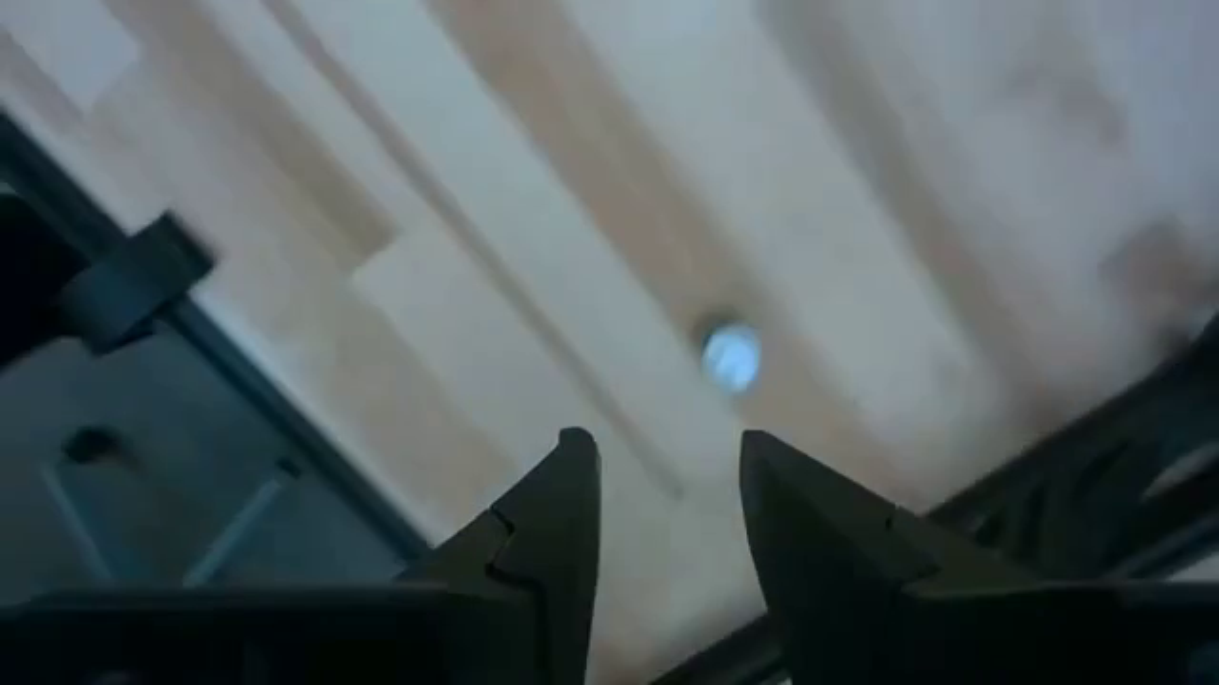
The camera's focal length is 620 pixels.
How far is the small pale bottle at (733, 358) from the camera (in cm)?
21.4
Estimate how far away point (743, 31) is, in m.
0.215
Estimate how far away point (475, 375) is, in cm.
25.2
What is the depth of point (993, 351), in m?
0.253
